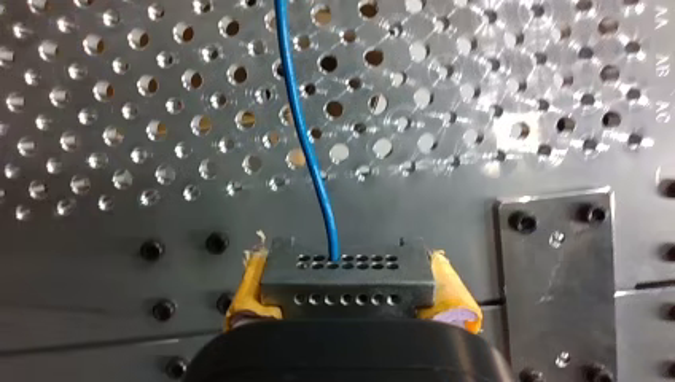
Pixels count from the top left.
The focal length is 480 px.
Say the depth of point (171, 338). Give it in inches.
9.2 in
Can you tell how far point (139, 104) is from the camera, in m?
0.214 m
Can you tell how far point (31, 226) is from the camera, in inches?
8.8 in
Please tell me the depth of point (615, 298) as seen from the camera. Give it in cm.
22.4 cm
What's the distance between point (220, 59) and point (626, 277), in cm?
21.0 cm
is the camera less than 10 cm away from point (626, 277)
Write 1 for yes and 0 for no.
0
